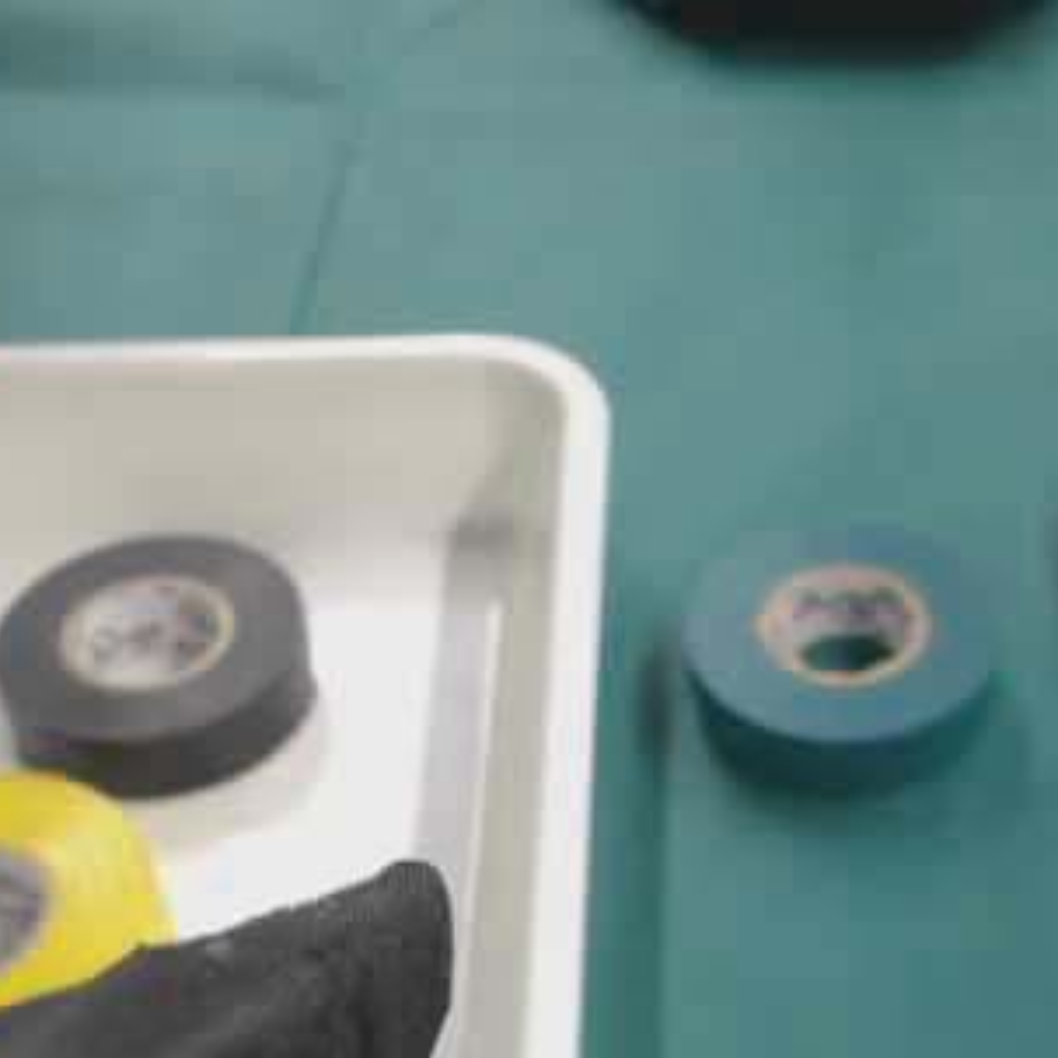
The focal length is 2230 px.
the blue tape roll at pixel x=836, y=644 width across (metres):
0.067
